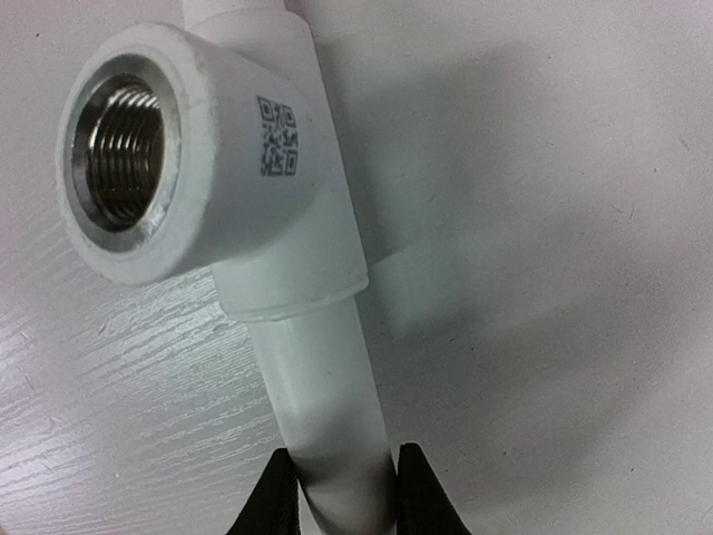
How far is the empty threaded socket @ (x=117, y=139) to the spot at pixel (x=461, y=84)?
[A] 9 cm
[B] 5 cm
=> [A] 9 cm
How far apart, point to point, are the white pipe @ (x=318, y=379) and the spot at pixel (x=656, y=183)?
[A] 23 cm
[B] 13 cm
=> [B] 13 cm
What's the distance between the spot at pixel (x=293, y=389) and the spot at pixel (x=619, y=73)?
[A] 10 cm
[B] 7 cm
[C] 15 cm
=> [C] 15 cm
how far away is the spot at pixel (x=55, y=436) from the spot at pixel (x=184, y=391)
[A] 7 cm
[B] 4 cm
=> [A] 7 cm
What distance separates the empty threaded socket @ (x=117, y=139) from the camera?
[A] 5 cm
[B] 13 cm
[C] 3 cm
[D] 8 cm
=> [A] 5 cm
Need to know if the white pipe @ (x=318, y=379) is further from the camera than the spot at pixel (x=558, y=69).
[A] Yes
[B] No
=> [B] No
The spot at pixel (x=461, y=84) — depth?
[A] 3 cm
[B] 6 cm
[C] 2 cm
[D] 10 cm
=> [D] 10 cm
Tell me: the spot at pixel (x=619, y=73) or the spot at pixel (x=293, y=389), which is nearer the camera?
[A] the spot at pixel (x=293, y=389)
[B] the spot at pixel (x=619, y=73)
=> [A] the spot at pixel (x=293, y=389)
